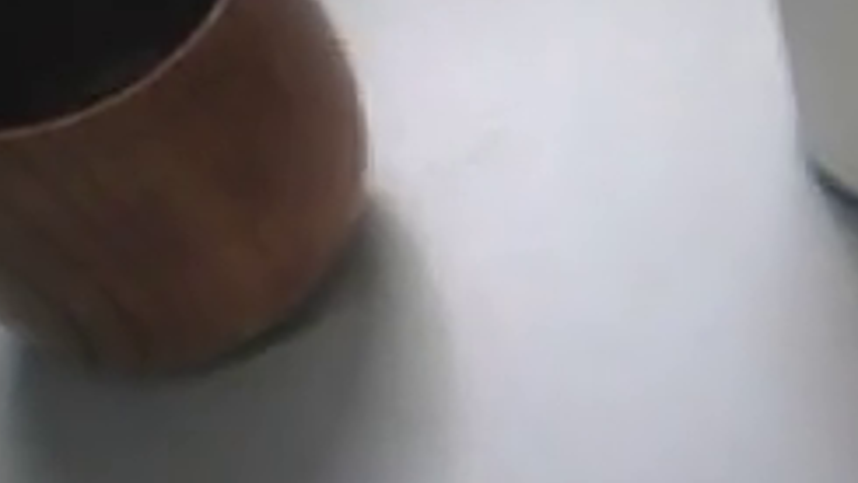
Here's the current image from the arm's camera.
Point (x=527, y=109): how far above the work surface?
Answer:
About 0.0 cm
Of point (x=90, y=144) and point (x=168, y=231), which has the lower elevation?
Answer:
Point (x=168, y=231)
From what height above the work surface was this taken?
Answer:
About 26.7 cm
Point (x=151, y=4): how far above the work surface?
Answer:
About 4.2 cm
